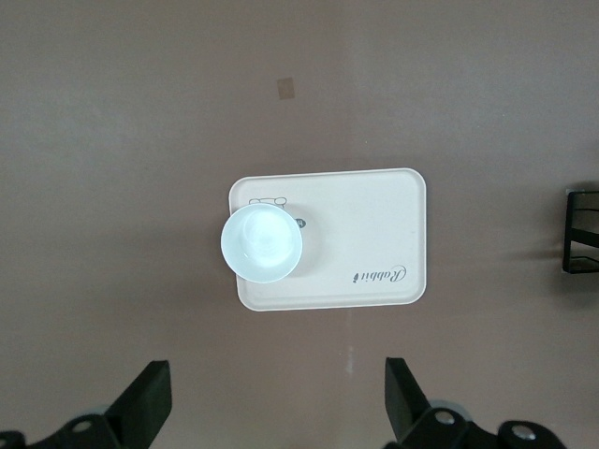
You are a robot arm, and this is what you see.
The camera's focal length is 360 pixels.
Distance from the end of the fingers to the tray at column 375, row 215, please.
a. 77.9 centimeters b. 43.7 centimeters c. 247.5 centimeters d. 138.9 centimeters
b
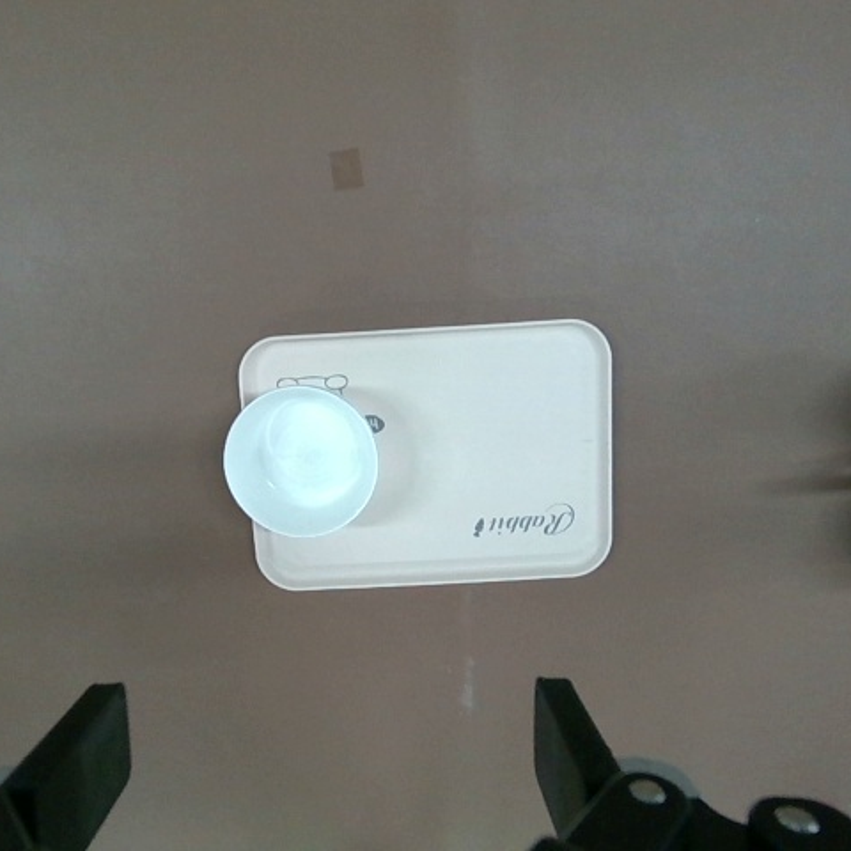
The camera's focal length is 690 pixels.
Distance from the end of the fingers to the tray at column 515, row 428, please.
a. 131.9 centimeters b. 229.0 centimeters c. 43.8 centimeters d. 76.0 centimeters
c
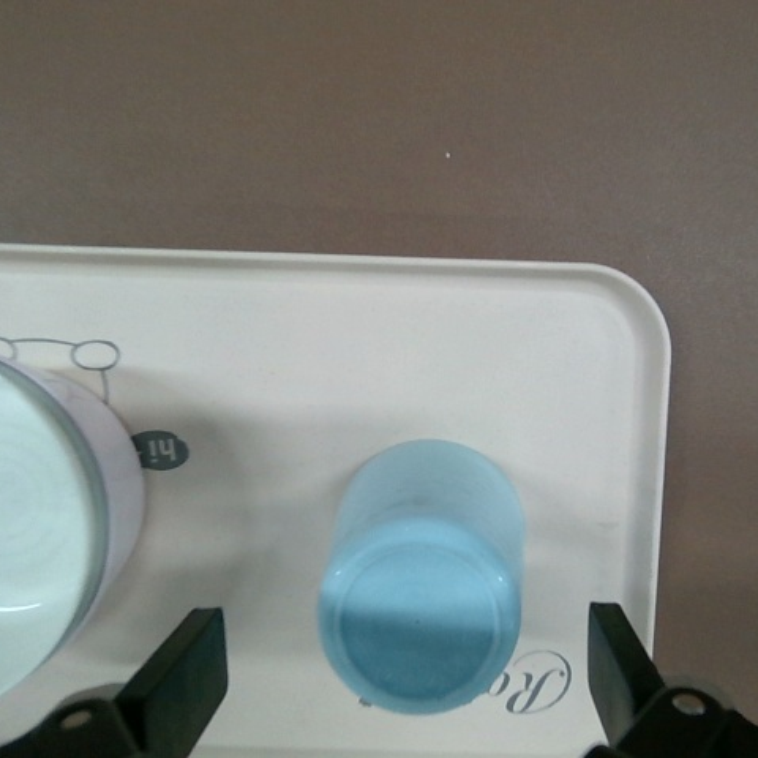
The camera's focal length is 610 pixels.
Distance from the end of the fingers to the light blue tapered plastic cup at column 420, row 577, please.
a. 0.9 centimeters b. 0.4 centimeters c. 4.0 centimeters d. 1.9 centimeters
d
